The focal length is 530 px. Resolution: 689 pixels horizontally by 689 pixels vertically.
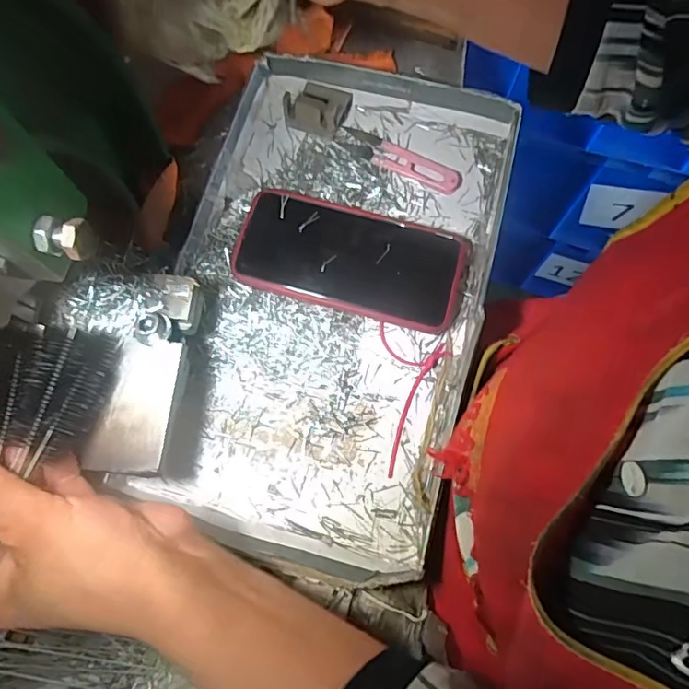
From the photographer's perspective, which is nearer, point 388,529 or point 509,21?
point 509,21

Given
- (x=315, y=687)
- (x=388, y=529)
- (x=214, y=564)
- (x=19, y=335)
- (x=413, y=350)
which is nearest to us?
(x=315, y=687)

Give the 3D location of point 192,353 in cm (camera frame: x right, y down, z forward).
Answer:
(-10.7, 0.6, 37.3)

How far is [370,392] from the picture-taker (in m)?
0.371

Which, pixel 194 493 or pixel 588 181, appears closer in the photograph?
pixel 194 493

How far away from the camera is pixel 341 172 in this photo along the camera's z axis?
1.369 feet

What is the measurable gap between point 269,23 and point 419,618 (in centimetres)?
34.6

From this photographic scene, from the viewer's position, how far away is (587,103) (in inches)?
12.66

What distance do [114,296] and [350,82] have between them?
255mm

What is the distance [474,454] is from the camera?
1.008ft

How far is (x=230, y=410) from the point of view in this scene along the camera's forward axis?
1.198 ft

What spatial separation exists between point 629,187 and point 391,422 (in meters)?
0.565

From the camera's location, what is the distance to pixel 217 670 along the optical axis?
0.221 metres

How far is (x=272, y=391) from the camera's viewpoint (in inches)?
14.53

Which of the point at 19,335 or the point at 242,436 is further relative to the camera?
the point at 242,436

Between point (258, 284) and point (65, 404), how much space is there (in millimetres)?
152

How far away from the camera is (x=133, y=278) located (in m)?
0.321

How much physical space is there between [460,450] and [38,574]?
0.219 metres

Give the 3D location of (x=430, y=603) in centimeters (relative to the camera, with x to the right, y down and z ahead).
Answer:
(5.4, 16.4, 33.4)

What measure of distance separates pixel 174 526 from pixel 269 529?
101 millimetres

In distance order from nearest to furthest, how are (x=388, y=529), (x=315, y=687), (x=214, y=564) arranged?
(x=315, y=687) < (x=214, y=564) < (x=388, y=529)

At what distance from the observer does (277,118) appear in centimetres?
43.1

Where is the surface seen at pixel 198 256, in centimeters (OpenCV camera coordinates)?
(-10.6, -6.4, 38.4)
